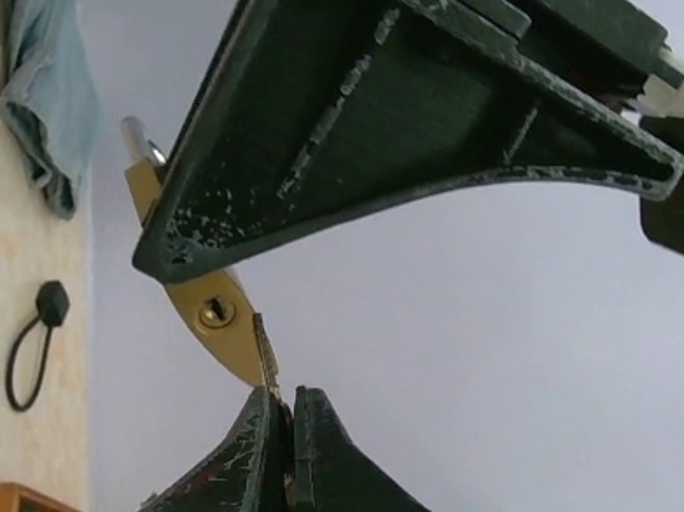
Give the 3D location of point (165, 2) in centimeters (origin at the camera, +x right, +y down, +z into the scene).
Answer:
(-22.2, -31.7, 87.4)

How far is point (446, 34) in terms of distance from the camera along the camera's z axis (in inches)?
5.39

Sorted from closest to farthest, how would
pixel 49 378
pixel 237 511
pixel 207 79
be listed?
pixel 237 511
pixel 207 79
pixel 49 378

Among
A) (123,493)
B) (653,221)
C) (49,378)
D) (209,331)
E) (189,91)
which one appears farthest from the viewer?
(189,91)

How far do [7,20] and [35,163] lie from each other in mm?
124

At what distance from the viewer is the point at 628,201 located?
832 millimetres

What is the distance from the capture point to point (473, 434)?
2.473 feet

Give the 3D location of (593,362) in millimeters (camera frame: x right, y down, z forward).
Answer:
(284, 121, 778)

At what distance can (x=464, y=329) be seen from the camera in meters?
0.78

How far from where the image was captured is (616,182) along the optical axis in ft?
0.51

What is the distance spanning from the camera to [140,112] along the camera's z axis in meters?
0.83

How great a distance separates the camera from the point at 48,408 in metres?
0.61

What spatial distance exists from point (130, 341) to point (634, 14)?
0.70m

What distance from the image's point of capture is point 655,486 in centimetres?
74.6

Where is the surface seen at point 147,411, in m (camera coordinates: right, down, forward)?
(-0.217, 0.174, 0.745)

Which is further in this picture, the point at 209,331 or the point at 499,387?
the point at 499,387

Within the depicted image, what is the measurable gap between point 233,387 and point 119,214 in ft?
0.81

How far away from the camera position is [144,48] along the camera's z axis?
2.812 feet

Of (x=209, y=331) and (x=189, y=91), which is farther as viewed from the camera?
(x=189, y=91)

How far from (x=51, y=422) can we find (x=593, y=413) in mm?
572

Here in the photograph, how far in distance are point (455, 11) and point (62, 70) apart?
1.819ft

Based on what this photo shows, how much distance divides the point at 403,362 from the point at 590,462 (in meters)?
0.23

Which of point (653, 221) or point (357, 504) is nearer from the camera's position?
point (357, 504)
